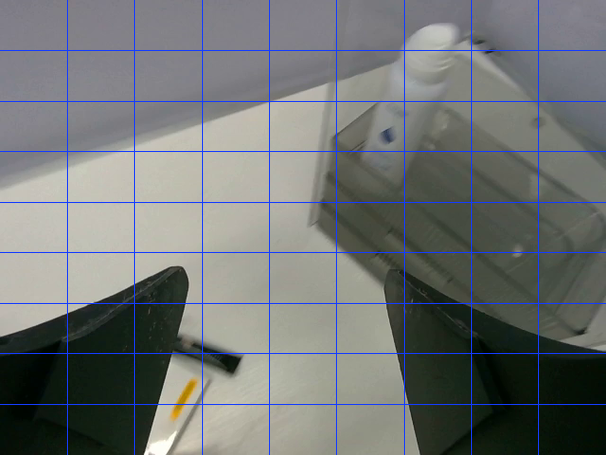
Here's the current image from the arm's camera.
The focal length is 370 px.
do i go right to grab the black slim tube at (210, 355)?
No.

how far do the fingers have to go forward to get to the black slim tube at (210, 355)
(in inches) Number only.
2.3

